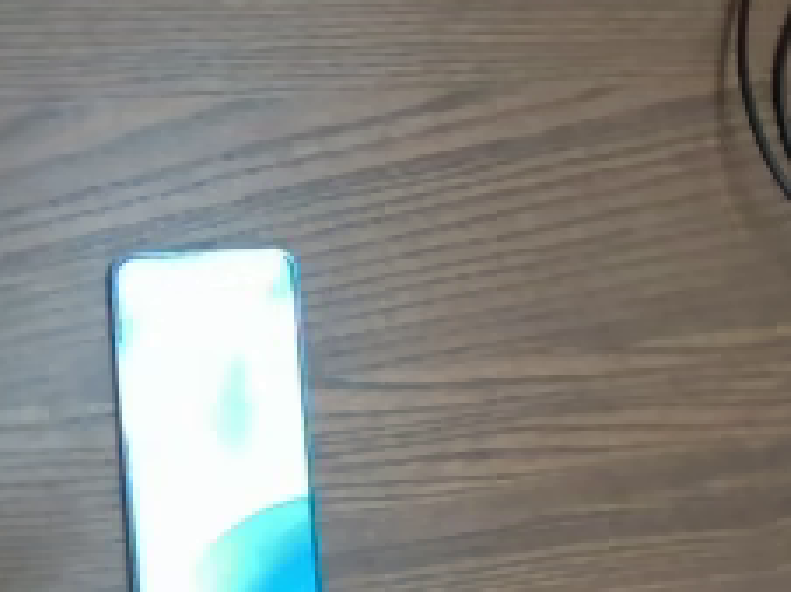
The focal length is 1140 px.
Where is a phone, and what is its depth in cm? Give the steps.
Location: (208, 306)
Opposite edges: (125, 457), (307, 444)
Size in pixels = √((307 − 125)² + (457 − 444)²) = 182 px
Actual size ≈ 7.3 cm
Distance = focal length × actual size / size in pixels = 1140 × 7.3 / 182 = 45.7 cm
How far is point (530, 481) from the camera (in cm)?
49.9
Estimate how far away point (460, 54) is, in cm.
50.6
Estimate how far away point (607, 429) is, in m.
0.51
